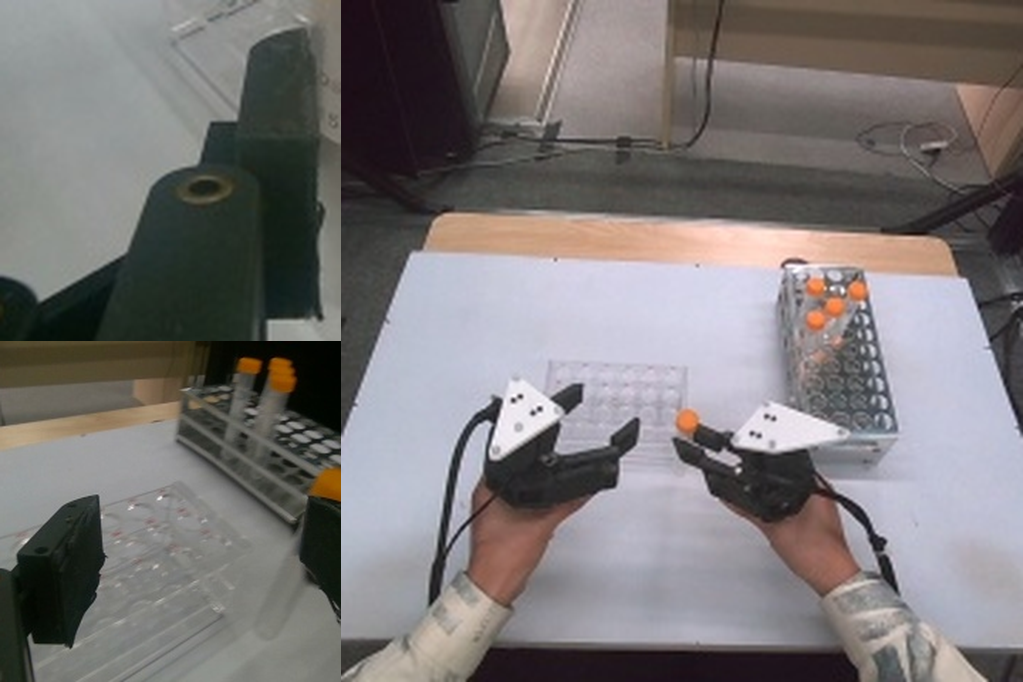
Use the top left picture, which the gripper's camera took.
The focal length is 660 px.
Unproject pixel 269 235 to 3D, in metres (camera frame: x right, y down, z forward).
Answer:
(0.012, 0.008, 0.080)

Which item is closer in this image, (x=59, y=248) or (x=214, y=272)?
(x=214, y=272)

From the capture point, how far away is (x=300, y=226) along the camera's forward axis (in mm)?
79

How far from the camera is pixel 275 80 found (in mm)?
86

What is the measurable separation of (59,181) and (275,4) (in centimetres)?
10.0

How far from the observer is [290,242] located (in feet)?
0.26

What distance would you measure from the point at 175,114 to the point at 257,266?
18.7 centimetres

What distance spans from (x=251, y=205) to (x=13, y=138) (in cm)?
19.5

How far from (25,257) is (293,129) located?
15.9 cm

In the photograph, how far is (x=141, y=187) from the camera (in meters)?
0.23

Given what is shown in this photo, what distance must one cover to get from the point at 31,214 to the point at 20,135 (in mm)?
37

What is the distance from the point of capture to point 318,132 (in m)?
0.08

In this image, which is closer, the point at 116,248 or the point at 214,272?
the point at 214,272

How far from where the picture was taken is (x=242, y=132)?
0.08 m

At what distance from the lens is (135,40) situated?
0.908 feet

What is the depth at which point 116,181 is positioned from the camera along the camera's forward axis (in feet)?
0.77

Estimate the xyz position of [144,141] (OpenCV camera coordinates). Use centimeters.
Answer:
(-0.8, -1.1, 24.2)

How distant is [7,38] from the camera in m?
0.29

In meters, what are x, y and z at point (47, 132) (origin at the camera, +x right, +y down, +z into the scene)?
(-0.043, -0.014, 0.254)

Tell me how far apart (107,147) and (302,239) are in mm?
169
